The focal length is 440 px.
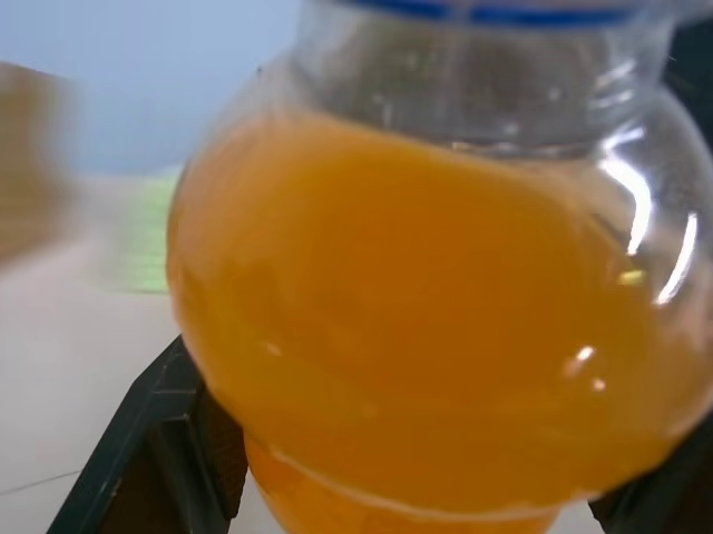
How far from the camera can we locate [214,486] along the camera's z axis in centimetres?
6.6

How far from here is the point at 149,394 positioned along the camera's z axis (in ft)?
0.215

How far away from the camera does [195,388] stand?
0.067m

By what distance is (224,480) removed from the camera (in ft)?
0.227
